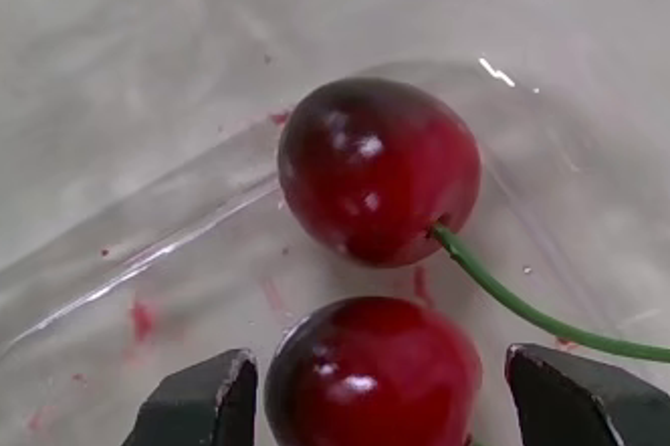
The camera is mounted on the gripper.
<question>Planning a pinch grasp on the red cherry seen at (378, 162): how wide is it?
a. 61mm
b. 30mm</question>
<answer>b. 30mm</answer>
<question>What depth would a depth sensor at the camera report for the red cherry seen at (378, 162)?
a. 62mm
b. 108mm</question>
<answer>b. 108mm</answer>
